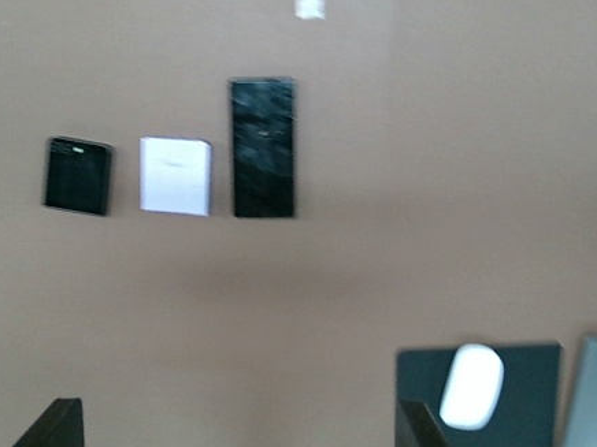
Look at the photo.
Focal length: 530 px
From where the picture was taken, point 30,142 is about 22.2 inches away.
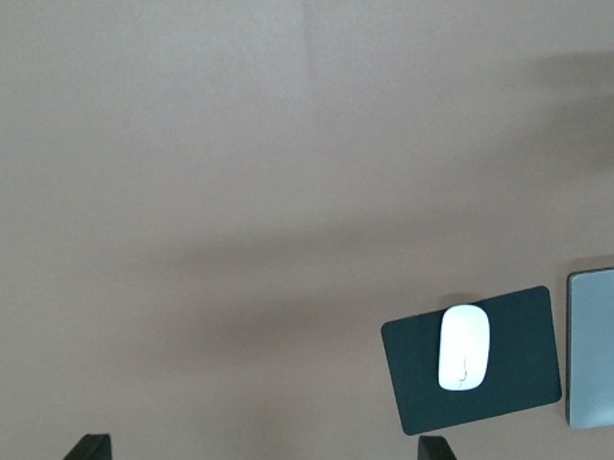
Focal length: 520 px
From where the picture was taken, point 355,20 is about 21.5 inches away.
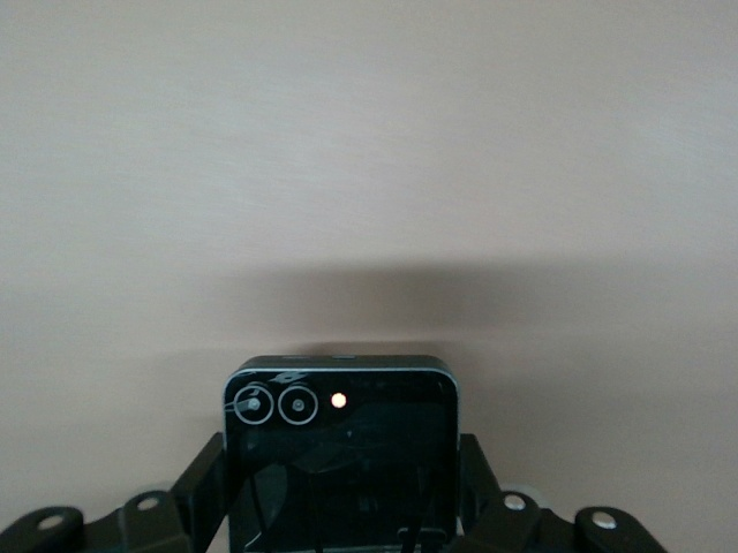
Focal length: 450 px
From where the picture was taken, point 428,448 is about 5.4 inches away.
